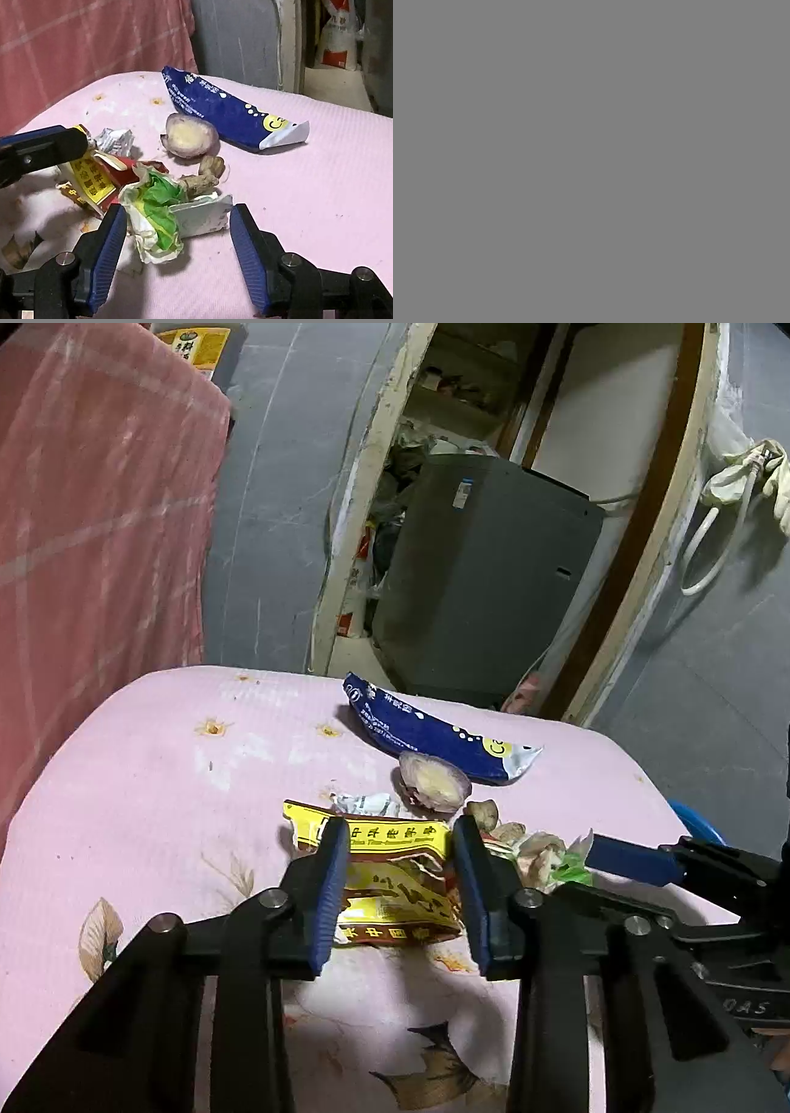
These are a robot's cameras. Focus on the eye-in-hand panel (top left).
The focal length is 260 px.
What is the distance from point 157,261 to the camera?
0.111 meters

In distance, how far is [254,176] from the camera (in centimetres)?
17.3

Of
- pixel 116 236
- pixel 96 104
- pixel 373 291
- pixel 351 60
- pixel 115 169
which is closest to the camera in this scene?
pixel 373 291

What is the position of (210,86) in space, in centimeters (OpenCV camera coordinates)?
(1.4, -6.9, 23.8)

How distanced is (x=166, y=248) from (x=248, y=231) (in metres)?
0.038

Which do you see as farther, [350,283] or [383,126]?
[383,126]

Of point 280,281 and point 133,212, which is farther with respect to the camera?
point 133,212

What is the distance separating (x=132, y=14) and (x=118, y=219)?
408mm

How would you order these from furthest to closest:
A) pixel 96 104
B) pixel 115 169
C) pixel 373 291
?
pixel 96 104
pixel 115 169
pixel 373 291

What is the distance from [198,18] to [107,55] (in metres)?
0.335

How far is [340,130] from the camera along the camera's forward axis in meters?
0.191

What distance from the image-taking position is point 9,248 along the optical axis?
135 millimetres

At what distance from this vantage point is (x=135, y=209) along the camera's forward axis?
0.121m

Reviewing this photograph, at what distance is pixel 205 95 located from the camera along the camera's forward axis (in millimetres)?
234

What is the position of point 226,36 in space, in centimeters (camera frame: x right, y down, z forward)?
(8.1, -31.4, 61.4)

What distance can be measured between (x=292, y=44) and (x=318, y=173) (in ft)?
1.708

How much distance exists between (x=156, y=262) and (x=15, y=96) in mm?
292

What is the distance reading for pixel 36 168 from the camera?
113 mm

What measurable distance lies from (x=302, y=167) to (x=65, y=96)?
1.087ft

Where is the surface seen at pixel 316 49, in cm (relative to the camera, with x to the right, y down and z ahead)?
(71.0, -62.3, 129.3)

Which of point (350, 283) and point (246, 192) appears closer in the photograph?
point (350, 283)

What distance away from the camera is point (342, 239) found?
0.401 ft

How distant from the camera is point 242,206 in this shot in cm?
11.7
